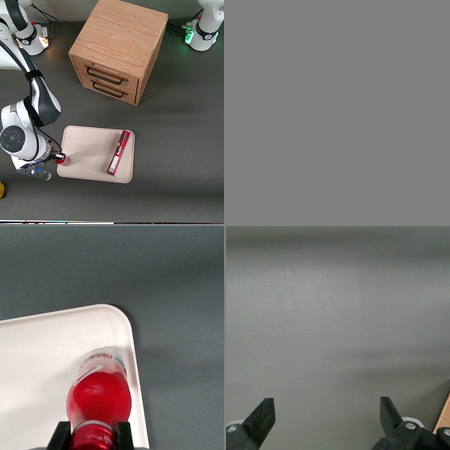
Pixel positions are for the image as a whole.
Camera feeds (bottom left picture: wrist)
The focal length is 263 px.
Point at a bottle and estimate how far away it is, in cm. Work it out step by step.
Location: (98, 394)
Edge pixels: (68, 419), (128, 419)
Size in the image = 128 − 68 = 60 px
Physical size ≈ 3.9 cm
Depth = focal length × physical size ÷ size in the image = 263 × 3.9 ÷ 60 = 17.1 cm
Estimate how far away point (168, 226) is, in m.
0.300
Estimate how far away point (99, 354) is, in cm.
27.5
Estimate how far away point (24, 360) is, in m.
0.317
